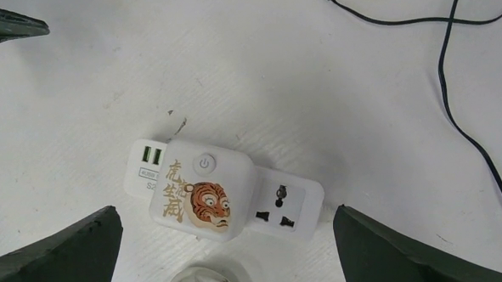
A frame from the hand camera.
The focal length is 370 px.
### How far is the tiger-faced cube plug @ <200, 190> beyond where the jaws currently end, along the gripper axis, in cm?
I'd say 4.3 cm.

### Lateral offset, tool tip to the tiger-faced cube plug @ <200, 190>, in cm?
1.6 cm to the left, roughly.

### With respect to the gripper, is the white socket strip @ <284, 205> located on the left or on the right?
Right, as far as I can tell.

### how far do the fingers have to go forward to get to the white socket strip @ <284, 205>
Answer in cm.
6.5 cm or so.

